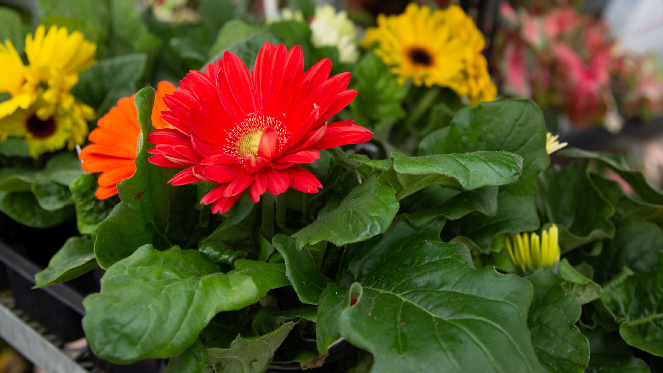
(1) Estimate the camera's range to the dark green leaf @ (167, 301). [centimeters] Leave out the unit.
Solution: 32.6
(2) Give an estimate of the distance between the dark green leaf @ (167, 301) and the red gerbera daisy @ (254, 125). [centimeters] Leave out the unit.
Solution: 8.9
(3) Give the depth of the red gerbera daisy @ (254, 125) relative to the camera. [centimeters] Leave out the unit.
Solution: 36.5
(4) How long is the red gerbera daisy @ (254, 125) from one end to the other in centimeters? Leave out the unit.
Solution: 9.8
